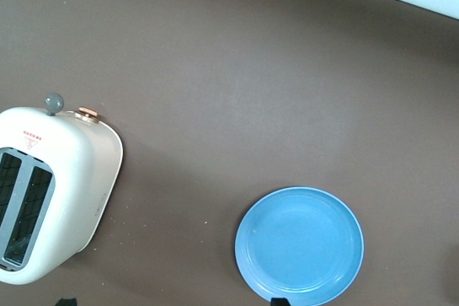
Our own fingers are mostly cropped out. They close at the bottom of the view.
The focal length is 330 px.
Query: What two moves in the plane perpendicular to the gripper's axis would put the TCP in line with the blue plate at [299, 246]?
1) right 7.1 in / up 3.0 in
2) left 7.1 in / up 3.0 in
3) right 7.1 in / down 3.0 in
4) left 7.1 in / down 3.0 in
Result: 3) right 7.1 in / down 3.0 in
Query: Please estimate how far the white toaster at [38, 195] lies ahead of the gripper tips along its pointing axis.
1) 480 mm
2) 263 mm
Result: 2) 263 mm
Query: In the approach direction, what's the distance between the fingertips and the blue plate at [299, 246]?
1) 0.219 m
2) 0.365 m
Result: 2) 0.365 m
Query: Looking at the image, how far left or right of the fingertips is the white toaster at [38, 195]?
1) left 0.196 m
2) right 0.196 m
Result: 1) left 0.196 m
